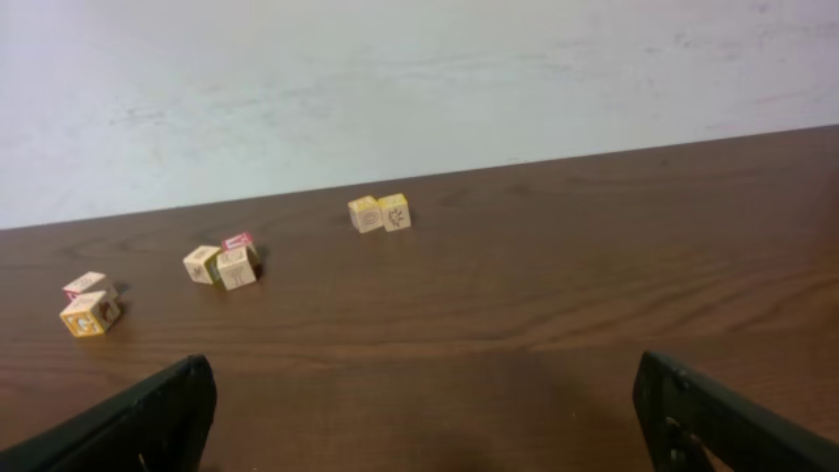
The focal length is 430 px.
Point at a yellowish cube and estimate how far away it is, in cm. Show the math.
Pixel: (391, 203)
Endpoints: (391, 196), (398, 228)
Span in the image = sqrt((398 - 391)^2 + (228 - 196)^2) = 33 px
True span: about 3.7 cm
Distance from the camera = focal length * true span / span in the image = 430 * 3.7 / 33 = 48.2 cm
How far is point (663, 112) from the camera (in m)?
0.55
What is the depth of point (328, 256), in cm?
45.9
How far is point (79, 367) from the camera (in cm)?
36.5
